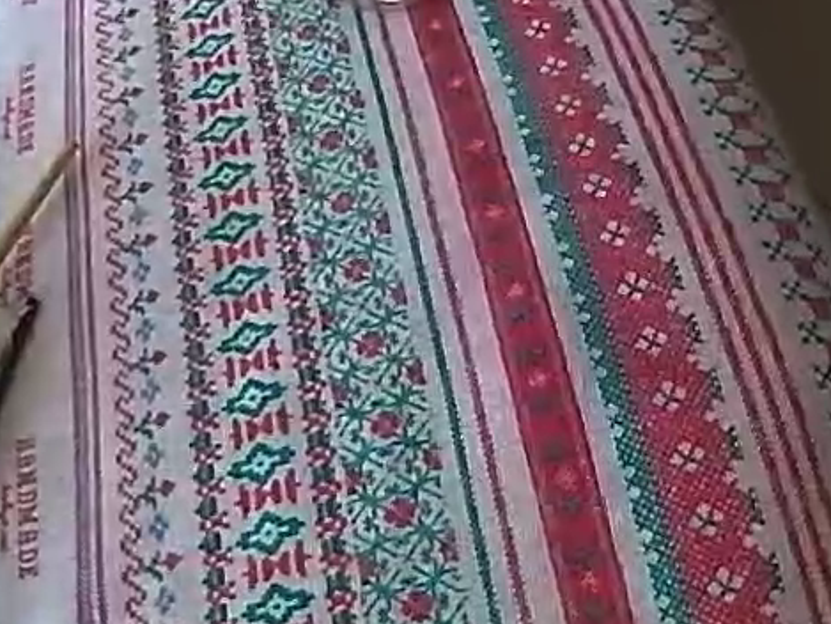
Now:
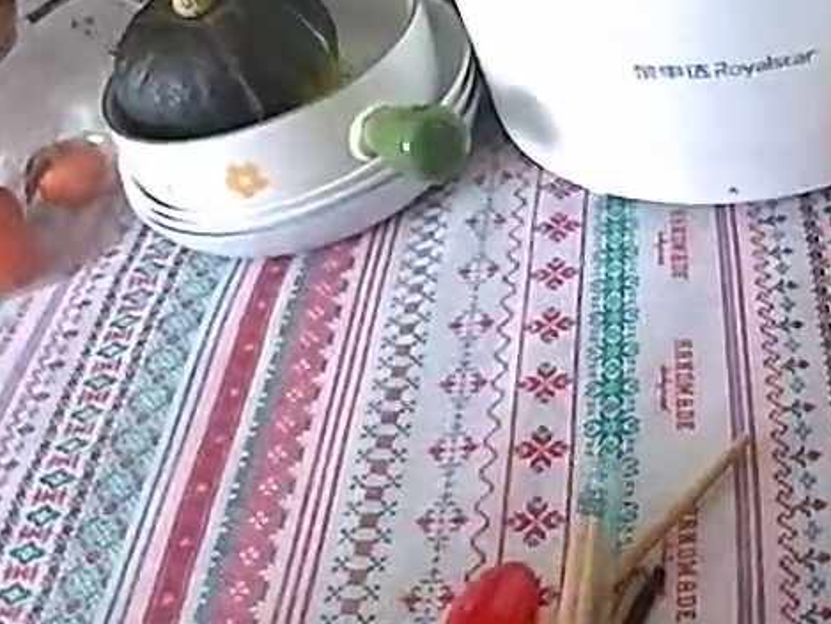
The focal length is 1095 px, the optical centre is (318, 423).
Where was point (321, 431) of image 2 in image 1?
out of view
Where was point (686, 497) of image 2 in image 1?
[22, 219]
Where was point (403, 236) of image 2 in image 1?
out of view
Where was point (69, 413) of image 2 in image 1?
out of view
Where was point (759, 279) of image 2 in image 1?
out of view
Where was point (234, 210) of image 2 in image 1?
out of view
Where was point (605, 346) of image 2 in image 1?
out of view
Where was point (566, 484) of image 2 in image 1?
out of view
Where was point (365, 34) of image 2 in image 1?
out of view
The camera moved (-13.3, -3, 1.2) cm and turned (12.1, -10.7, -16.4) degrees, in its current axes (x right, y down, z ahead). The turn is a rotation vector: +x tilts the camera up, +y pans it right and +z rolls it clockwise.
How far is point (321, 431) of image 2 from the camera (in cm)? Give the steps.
In image 1: out of view, so can't triangulate
Estimated depth ≈ 40.2 cm
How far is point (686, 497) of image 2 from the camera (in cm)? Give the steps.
In image 1: (22, 219)
Lens distortion: too large to triangulate
Estimated depth ≈ 32.3 cm
